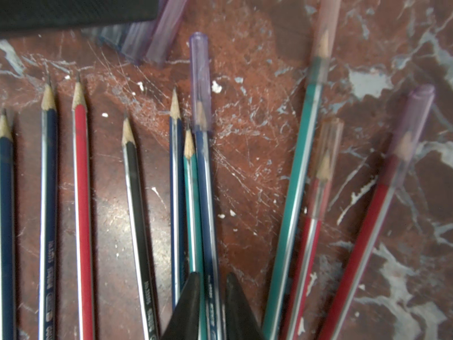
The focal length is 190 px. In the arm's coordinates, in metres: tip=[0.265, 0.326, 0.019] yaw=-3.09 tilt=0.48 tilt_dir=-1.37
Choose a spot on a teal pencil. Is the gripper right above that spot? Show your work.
Teal pencil: pixel (189, 156)
Where the gripper would land: (213, 274)
Offset right in the image: about -0.013 m
Offset up in the image: about 0.059 m
Image right, in the arm's axes = (cos(yaw), sin(yaw)) = (cos(-3.09), sin(-3.09)) = (-0.999, -0.052)
Image up, in the arm's axes = (-sin(yaw), cos(yaw)) = (0.052, -0.999)
Move = offset right * image right + offset up * image up = -0.013 * (-0.999, -0.052) + 0.059 * (0.052, -0.999) = (0.016, -0.058) m
Target = tip + move = (0.265, 0.326) + (0.016, -0.058) = (0.281, 0.268) m
Distance to move = sqrt(0.016^2 + (-0.058)^2) = 0.060 m
Lined up (within 0.02 m)? 0.060 >= 0.02, so no
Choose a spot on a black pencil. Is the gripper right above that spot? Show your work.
Black pencil: pixel (136, 209)
Where the gripper would land: (213, 274)
Offset right in the image: about -0.041 m
Offset up in the image: about 0.031 m
Image right, in the arm's axes = (cos(yaw), sin(yaw)) = (cos(-3.09), sin(-3.09)) = (-0.999, -0.052)
Image up, in the arm's axes = (-sin(yaw), cos(yaw)) = (0.052, -0.999)
Move = offset right * image right + offset up * image up = -0.041 * (-0.999, -0.052) + 0.031 * (0.052, -0.999) = (0.043, -0.029) m
Target = tip + move = (0.265, 0.326) + (0.043, -0.029) = (0.308, 0.297) m
Distance to move = sqrt(0.043^2 + (-0.029)^2) = 0.052 m
Lined up (within 0.02 m)? 0.052 >= 0.02, so no
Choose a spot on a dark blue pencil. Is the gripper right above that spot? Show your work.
Dark blue pencil: pixel (50, 136)
Where the gripper would land: (213, 274)
Offset right in the image: about -0.092 m
Offset up in the image: about 0.069 m
Image right, in the arm's axes = (cos(yaw), sin(yaw)) = (cos(-3.09), sin(-3.09)) = (-0.999, -0.052)
Image up, in the arm's axes = (-sin(yaw), cos(yaw)) = (0.052, -0.999)
Move = offset right * image right + offset up * image up = -0.092 * (-0.999, -0.052) + 0.069 * (0.052, -0.999) = (0.095, -0.064) m
Target = tip + move = (0.265, 0.326) + (0.095, -0.064) = (0.360, 0.262) m
Distance to move = sqrt(0.095^2 + (-0.064)^2) = 0.115 m
Lined up (within 0.02 m)? 0.115 >= 0.02, so no
